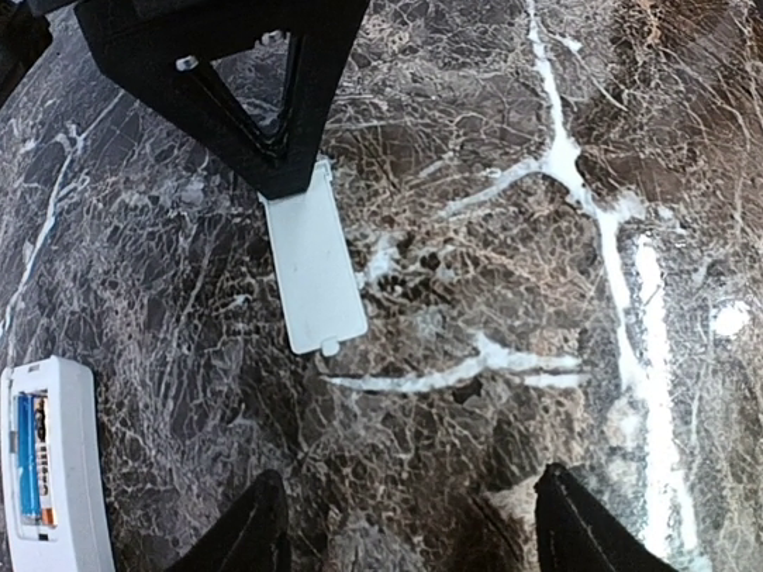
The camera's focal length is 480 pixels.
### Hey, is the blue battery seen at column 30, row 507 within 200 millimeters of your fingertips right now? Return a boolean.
True

